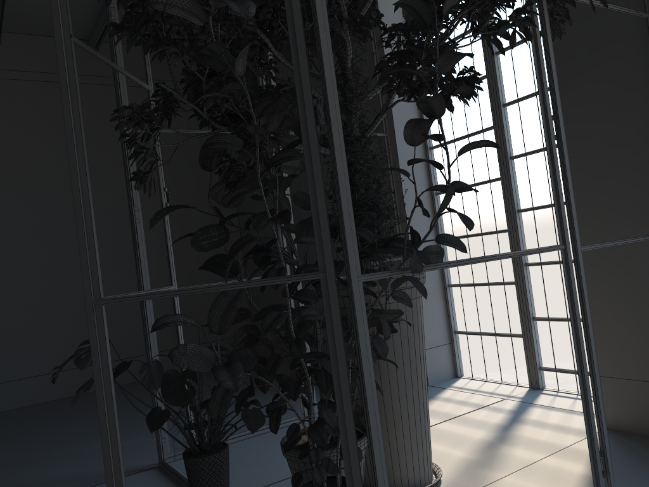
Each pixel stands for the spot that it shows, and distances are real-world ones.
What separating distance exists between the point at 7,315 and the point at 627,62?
21.0 feet

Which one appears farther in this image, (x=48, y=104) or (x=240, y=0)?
(x=48, y=104)

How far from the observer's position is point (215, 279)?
25.1 feet

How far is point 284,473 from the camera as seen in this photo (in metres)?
3.29

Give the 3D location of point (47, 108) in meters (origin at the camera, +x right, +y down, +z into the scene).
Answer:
(-3.33, -1.62, 6.74)

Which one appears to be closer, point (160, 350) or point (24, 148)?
point (24, 148)

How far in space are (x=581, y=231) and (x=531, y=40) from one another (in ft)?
5.16

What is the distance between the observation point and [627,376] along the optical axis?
321 cm

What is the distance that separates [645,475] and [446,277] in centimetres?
260

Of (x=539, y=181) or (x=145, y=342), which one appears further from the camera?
(x=539, y=181)

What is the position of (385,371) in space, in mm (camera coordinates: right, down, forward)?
(298, 623, 2742)

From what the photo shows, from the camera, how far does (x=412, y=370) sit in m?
2.79

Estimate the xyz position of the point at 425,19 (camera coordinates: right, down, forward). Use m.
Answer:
(0.33, -0.74, 1.85)

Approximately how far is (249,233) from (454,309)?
2850mm

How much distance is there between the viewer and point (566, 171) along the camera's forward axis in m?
2.38

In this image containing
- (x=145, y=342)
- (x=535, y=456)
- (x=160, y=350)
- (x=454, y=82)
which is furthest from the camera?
(x=160, y=350)

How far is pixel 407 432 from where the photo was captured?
9.08 ft

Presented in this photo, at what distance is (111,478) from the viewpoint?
71.4 inches

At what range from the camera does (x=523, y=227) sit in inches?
172

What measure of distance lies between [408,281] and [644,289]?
1383 mm

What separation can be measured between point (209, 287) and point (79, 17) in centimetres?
594

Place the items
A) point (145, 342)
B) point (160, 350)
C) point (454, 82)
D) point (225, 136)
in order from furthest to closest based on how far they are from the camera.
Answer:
point (160, 350), point (145, 342), point (454, 82), point (225, 136)

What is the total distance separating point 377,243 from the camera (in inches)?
99.7
